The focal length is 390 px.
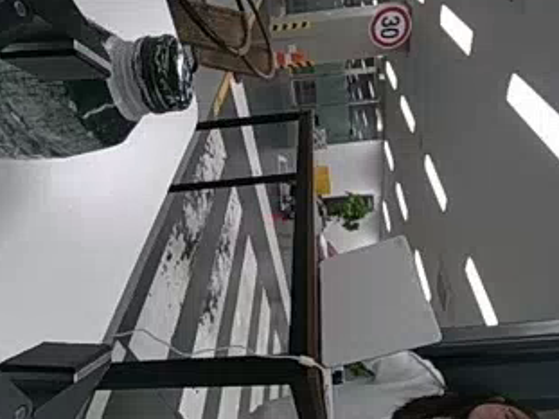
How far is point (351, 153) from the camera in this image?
9.196m

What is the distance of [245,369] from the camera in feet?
1.616

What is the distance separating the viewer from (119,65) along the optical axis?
0.645 feet

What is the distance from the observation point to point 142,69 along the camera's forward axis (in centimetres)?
19.8

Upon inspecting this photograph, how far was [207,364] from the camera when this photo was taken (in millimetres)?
498

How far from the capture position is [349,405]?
1.142 metres
